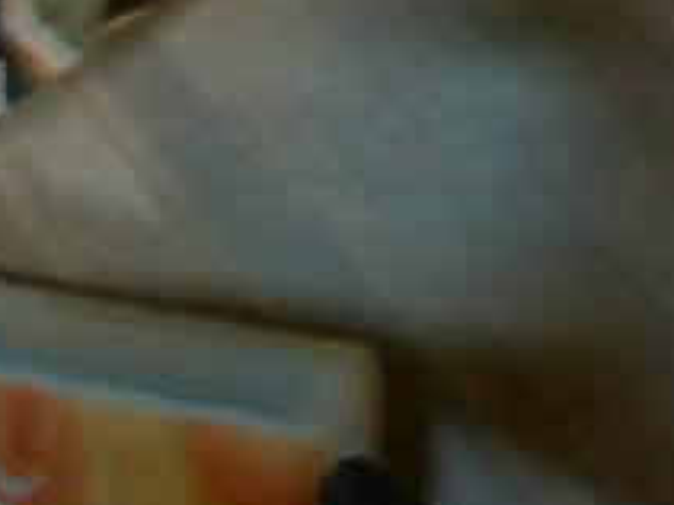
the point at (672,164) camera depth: 11.0 centimetres
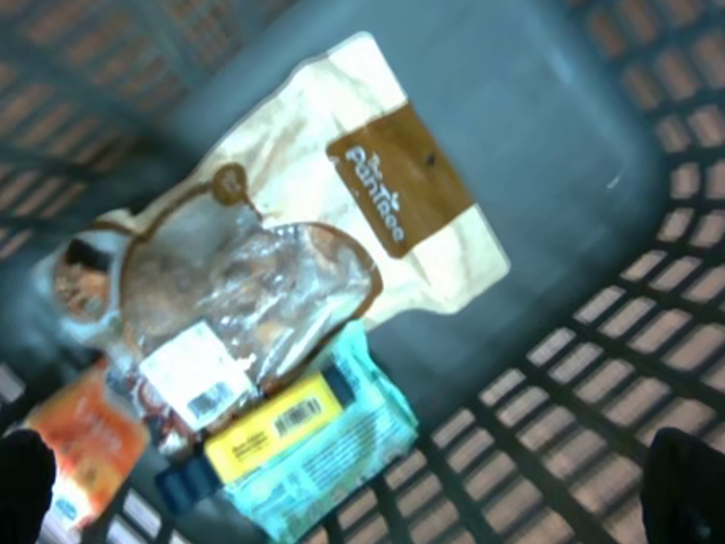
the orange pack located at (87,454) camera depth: 8.4 centimetres
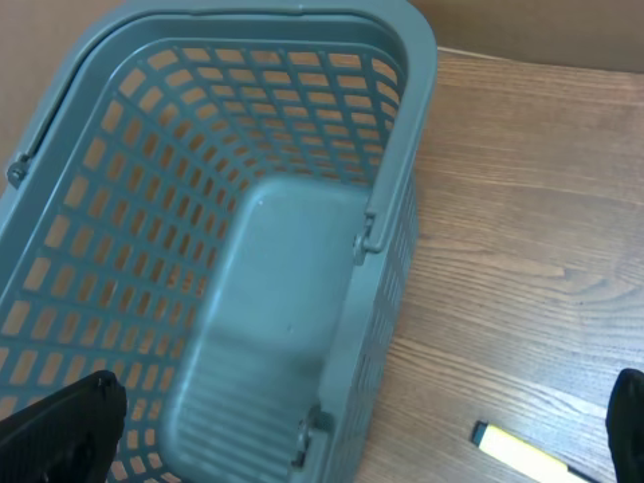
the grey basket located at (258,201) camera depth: 57.8 centimetres
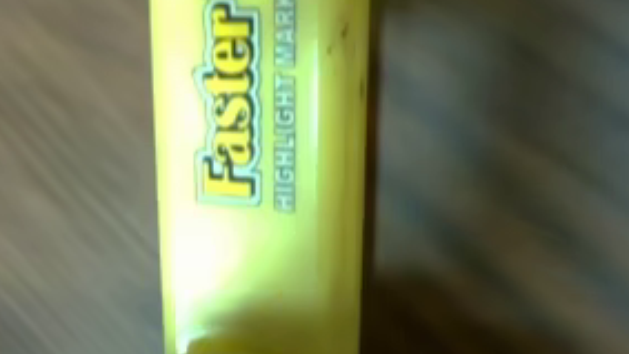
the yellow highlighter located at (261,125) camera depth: 7.3 centimetres
